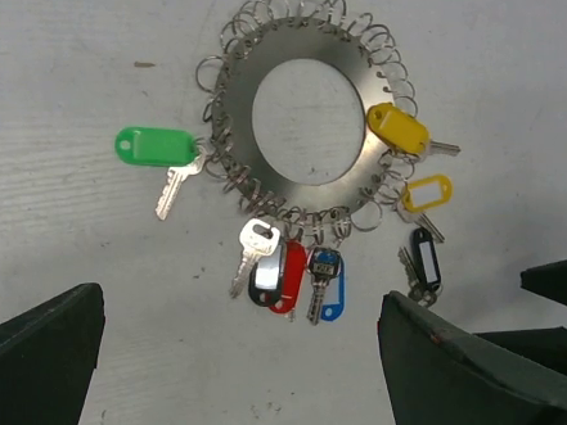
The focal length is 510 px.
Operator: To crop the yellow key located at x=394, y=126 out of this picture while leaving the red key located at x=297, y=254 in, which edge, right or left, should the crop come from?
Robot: right
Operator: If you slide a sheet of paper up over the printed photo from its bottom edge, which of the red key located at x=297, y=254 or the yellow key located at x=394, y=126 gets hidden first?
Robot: the red key
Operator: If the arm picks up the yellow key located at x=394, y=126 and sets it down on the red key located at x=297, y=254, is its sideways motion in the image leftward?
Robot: yes
